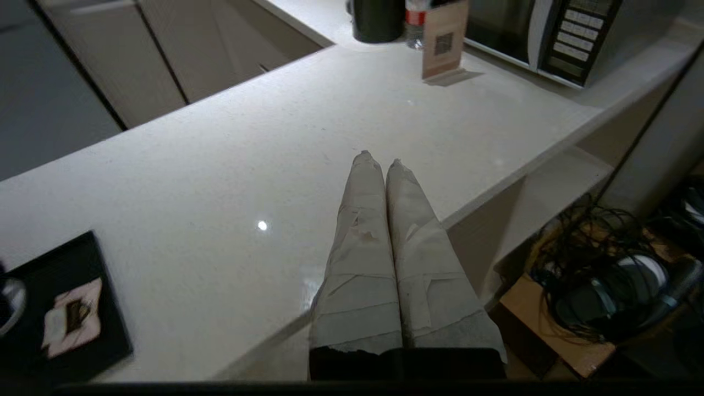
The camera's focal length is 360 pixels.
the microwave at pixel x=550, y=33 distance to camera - 694 millimetres
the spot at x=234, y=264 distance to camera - 513 millimetres
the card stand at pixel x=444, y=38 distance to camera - 741 millimetres
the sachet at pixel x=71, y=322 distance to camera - 455 millimetres
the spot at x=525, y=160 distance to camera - 627 millimetres
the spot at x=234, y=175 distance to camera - 629 millimetres
